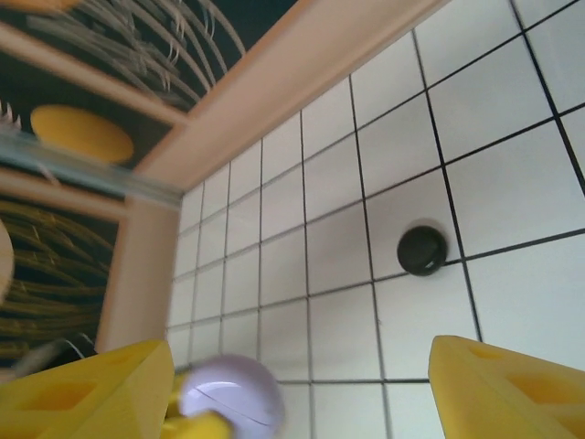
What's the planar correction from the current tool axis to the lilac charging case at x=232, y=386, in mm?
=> 29 to the left / 66 down
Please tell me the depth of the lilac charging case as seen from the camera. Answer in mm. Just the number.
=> 162
